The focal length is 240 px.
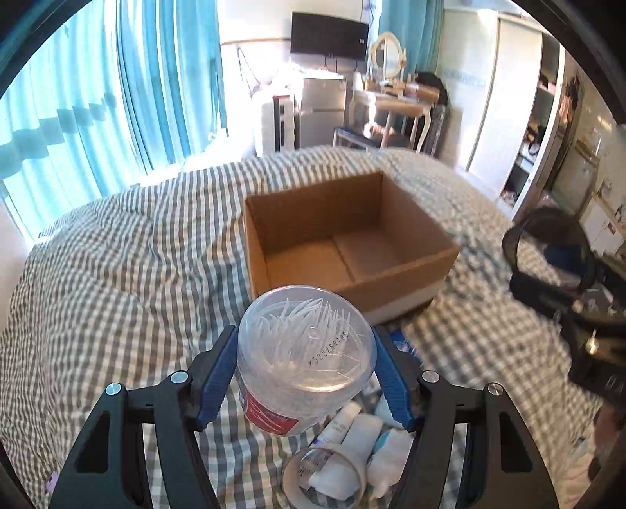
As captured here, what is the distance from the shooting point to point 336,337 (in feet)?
0.33

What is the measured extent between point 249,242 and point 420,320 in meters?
0.23

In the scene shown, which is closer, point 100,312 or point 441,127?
point 100,312

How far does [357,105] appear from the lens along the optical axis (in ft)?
6.15

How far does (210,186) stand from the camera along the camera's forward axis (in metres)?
0.49

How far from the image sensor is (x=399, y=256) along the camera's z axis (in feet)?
1.18

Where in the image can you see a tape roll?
(325,478)

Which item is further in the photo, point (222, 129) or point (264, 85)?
point (222, 129)

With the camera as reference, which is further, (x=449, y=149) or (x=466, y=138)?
(x=449, y=149)

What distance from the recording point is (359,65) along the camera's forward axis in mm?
1651

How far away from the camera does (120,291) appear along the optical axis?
31.2 centimetres

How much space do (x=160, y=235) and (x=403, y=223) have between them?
0.44m

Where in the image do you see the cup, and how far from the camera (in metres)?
(277,385), 0.083 metres

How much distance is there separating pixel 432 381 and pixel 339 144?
181.4 centimetres

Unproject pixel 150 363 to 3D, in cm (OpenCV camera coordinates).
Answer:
(-20.2, 12.4, 25.3)

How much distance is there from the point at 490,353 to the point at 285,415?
248 mm

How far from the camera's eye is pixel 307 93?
1492 mm

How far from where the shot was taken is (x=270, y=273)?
0.37 meters

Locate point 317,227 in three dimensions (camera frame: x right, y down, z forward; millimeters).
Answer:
(23, -65, 383)

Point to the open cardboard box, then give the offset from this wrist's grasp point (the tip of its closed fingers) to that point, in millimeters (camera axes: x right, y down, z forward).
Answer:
[344,243], offset (68, -76, 261)
